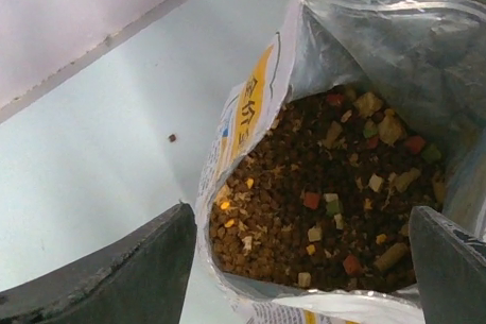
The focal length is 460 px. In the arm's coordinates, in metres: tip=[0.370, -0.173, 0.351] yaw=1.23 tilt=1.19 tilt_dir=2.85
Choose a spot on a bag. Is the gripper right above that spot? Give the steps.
Bag: at (434, 51)
Where the gripper would land: (337, 268)
Error right in the picture ≈ 0.070 m
Error up in the picture ≈ 0.122 m
Picture right, in the arm's axes = (cos(yaw), sin(yaw)) = (cos(1.23), sin(1.23)) = (0.334, 0.942)
Picture up, in the arm's axes = (-sin(yaw), cos(yaw)) = (-0.942, 0.334)
Move = error right × picture right + error up × picture up = 0.070 × (0.334, 0.942) + 0.122 × (-0.942, 0.334) = (-0.092, 0.107) m
Goal = tip + move = (0.370, -0.173) + (-0.092, 0.107) = (0.278, -0.066) m
Distance to move = √((-0.092)² + 0.107²) = 0.141 m
Lined up (within 0.02 m)? 0.141 ≥ 0.02, so no
